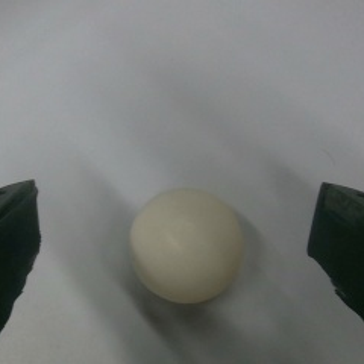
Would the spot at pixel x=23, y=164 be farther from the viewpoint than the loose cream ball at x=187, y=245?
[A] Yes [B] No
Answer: [A] Yes
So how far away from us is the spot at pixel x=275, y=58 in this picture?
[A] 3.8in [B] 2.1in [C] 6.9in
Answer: [C] 6.9in
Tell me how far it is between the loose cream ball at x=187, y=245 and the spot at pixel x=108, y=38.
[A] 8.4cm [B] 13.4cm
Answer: [B] 13.4cm
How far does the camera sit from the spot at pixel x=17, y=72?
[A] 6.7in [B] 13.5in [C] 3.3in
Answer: [A] 6.7in
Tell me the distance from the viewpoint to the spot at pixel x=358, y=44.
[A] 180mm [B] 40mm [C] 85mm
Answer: [A] 180mm
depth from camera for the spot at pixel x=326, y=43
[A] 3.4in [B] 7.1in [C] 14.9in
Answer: [B] 7.1in
